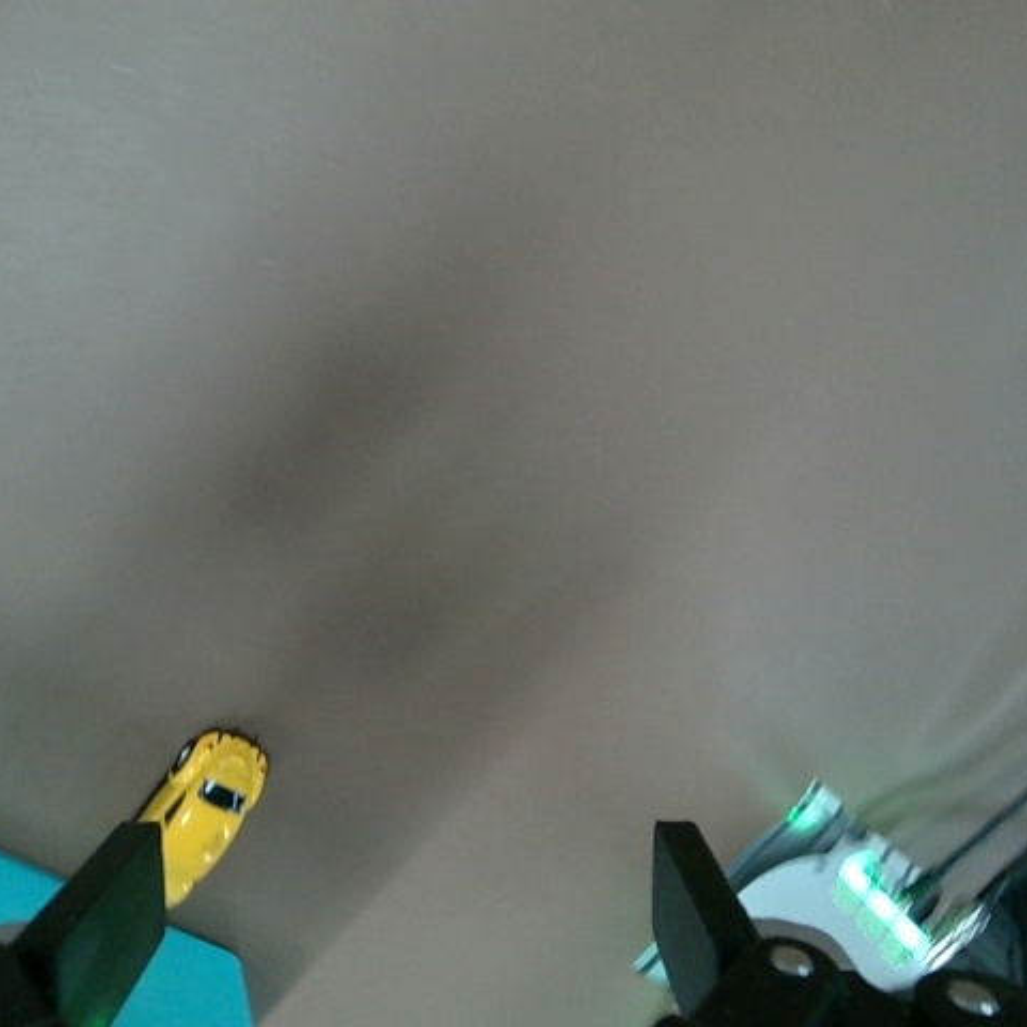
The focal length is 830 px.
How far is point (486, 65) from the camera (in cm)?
37.9
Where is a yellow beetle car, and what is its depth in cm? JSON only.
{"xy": [206, 796], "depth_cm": 43.1}
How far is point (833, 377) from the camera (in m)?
0.491
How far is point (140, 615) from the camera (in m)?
0.419
